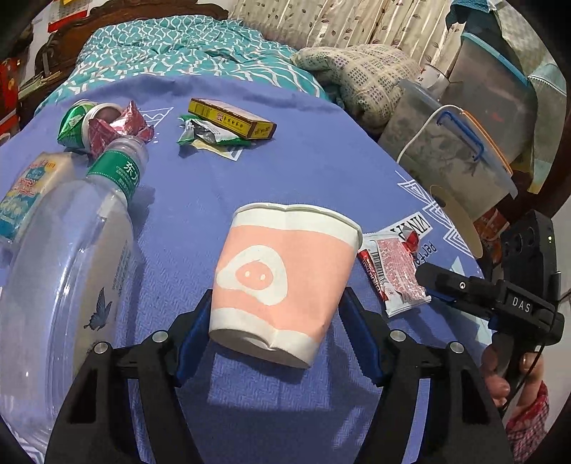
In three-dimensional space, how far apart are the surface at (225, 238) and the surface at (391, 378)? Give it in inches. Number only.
5.5
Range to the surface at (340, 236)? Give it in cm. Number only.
11.7
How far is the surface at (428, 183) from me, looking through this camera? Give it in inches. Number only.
20.5
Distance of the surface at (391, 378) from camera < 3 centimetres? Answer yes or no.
No.
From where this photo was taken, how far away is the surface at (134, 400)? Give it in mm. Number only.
76
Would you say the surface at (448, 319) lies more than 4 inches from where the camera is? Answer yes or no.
Yes.
